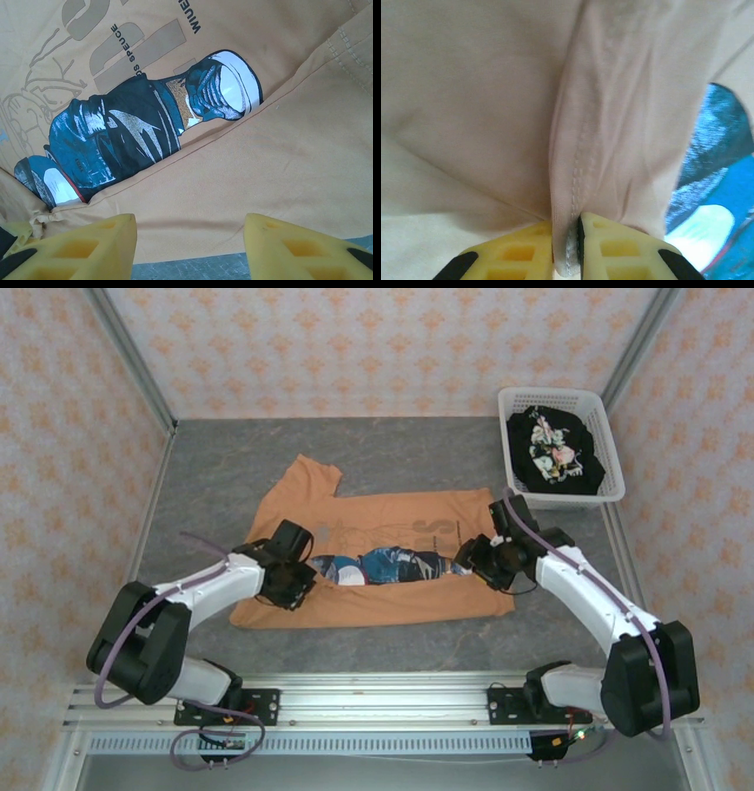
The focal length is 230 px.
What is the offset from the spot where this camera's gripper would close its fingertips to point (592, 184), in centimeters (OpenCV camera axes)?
(1.0, -1.7, 0.1)

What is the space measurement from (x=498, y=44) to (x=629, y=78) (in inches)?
1.88

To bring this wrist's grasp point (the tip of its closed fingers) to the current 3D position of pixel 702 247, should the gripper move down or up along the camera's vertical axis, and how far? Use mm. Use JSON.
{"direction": "down", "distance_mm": 36}

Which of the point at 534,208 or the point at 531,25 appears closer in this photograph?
the point at 531,25

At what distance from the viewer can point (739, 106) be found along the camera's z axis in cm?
10.7

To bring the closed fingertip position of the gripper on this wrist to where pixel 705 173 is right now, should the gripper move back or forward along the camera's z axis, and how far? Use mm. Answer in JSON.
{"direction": "forward", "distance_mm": 26}

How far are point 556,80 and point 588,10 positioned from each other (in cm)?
2.4

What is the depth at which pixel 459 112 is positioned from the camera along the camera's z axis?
0.245ft

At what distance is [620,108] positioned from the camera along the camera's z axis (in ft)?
0.290

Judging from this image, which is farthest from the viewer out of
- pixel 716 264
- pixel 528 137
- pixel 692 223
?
pixel 716 264

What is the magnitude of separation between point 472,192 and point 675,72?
3.66 inches

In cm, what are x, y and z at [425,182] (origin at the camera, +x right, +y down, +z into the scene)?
(-5.0, 1.5, 8.1)

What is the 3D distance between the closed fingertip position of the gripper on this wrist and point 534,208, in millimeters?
16

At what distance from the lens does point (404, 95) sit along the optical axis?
0.224ft

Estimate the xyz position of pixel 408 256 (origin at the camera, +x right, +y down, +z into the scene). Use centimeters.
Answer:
(-6.4, 4.8, 9.3)

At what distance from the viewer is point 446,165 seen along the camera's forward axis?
0.081m

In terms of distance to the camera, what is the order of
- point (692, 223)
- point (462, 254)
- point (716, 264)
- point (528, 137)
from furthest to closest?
point (716, 264) > point (692, 223) > point (528, 137) > point (462, 254)

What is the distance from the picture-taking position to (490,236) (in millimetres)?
99

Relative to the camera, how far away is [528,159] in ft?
0.292

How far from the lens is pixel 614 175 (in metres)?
0.100

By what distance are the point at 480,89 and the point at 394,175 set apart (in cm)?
4.2

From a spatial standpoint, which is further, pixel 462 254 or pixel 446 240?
pixel 446 240

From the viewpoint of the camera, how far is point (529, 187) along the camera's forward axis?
0.310 feet

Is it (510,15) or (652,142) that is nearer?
(510,15)

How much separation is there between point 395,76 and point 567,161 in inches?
2.38

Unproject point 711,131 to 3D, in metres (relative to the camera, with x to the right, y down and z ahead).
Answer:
(0.070, -0.004, 0.108)
